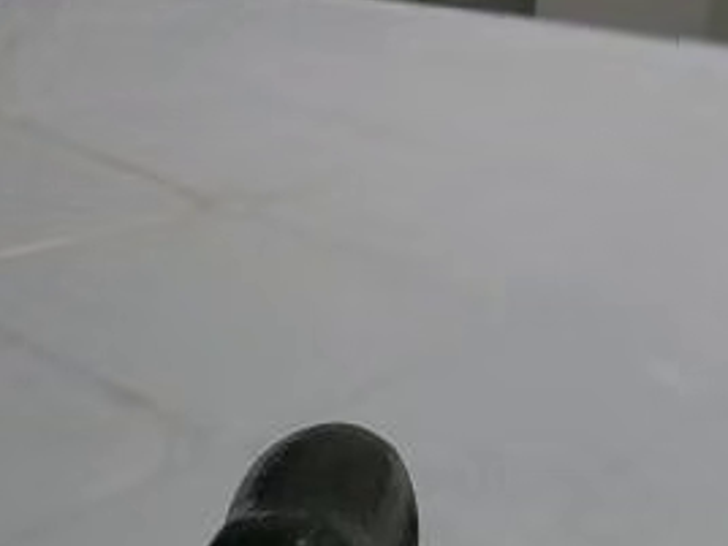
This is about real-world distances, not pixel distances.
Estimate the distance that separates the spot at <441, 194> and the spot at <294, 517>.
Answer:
344 millimeters
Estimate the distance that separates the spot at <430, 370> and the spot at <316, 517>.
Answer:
209 millimeters
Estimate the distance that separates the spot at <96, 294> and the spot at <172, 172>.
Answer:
103 millimeters
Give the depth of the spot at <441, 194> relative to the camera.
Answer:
417 millimeters
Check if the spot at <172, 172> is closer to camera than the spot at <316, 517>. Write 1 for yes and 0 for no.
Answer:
0
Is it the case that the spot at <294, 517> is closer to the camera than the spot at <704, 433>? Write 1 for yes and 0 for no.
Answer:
1
